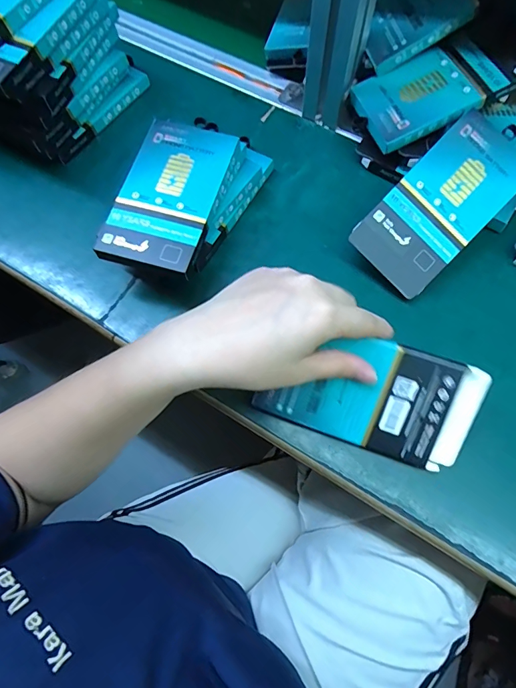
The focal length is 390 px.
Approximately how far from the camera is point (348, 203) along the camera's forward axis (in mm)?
380

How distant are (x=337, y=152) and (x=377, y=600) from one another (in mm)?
429

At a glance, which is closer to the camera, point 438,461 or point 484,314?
point 438,461

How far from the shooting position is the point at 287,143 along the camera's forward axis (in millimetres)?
404

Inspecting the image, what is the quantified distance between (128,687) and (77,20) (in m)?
0.489

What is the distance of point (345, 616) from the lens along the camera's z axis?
35.9 cm

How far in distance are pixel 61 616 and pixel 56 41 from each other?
1.394 feet

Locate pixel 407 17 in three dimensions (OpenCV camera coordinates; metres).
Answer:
(0.133, -0.292, 0.352)

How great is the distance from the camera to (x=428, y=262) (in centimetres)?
33.2

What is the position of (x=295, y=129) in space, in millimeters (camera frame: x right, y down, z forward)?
(39, -223, 410)

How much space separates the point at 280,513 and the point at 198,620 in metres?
0.223

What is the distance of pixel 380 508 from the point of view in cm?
28.9

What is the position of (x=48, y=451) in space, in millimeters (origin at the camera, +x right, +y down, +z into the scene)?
(-146, 75, 275)

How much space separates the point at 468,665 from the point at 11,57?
1195 millimetres

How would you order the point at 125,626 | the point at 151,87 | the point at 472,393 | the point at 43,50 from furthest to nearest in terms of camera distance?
the point at 151,87, the point at 43,50, the point at 472,393, the point at 125,626

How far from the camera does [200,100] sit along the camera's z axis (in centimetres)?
43.1

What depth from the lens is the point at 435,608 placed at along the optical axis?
0.345 meters

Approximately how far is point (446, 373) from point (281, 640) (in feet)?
0.987

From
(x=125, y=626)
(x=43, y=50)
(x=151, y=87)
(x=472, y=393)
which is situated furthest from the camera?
(x=151, y=87)

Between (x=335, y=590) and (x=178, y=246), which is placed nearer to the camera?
(x=178, y=246)

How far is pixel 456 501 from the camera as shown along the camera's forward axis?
28.6cm

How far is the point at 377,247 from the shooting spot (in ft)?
1.085

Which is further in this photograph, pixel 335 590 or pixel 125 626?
pixel 335 590
